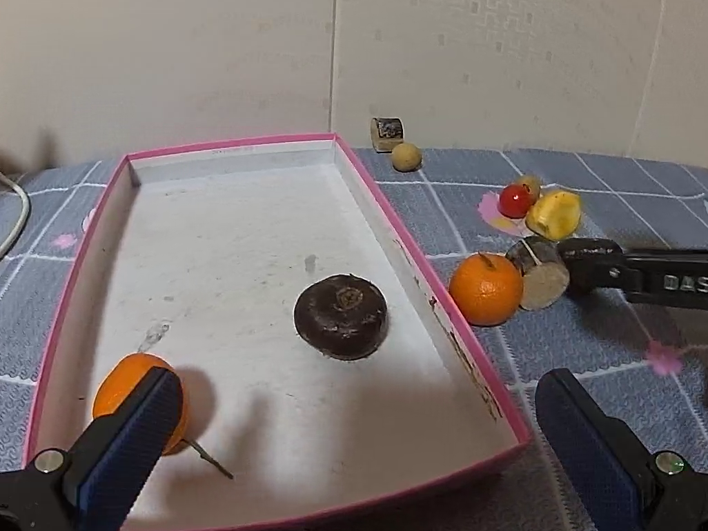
If the dark round fruit located at x=341, y=317 rolls and bumps the red tomato located at x=514, y=200, does the red tomato located at x=514, y=200 get pushed right or left as the camera sees it?
Answer:
right
Suppose the frame gets spun around a half turn. Would the dark round fruit located at x=341, y=317 then be to the right or left of the yellow fruit located at x=553, y=214?
Answer:
right
To bring the red tomato located at x=514, y=200 to the middle of the view, should the image content be dragged right or left?
Answer:
left
First claim: the dark round fruit located at x=341, y=317 is nearer the camera than the yellow fruit located at x=553, y=214. Second claim: the yellow fruit located at x=553, y=214 is nearer the camera than the dark round fruit located at x=341, y=317. Which is false, the first claim or the second claim?
Answer:
the second claim
After a top-bottom mirror of this image, would the yellow fruit located at x=553, y=214 sit in the left or right half?
Answer:
right
